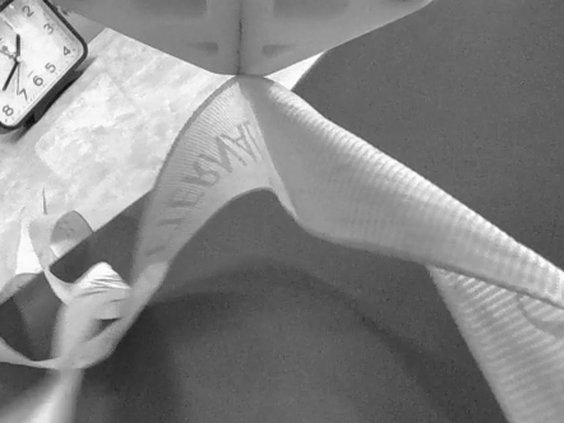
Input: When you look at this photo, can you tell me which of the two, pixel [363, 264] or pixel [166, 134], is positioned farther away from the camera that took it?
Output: From the camera's viewpoint, the farther of pixel [363, 264] and pixel [166, 134] is pixel [166, 134].
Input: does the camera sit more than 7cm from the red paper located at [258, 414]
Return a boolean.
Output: true
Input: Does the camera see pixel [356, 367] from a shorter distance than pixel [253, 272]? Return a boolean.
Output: true
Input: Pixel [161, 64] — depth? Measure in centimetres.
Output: The camera sees pixel [161, 64] at a depth of 45.7cm.
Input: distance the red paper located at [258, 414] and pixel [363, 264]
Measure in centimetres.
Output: In the real scene, the red paper located at [258, 414] and pixel [363, 264] are separated by 5.0cm, point to point.
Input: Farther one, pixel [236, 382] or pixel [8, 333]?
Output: Of pixel [236, 382] and pixel [8, 333], the one with the larger depth is pixel [8, 333].
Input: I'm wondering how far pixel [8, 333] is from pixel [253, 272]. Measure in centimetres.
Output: Between pixel [253, 272] and pixel [8, 333], the distance is 11.7cm.
